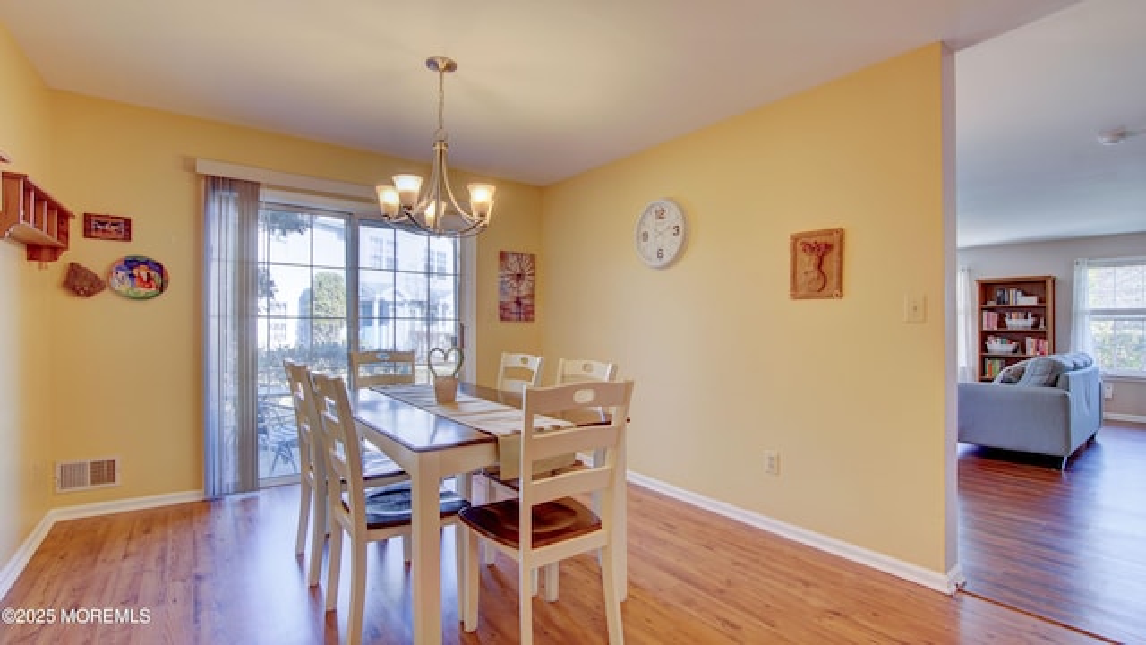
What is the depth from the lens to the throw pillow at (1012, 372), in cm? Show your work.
Edge pixels: (992, 381), (1026, 368)
Real size parallel to the image plane ≈ 32.9 cm
Apparent size = √((1026 - 992)² + (381 - 368)²) = 36 px
Focal length ≈ 520 px
Distance from the camera = focal length · real size / apparent size = 520 · 32.9 / 36 = 475.2 cm
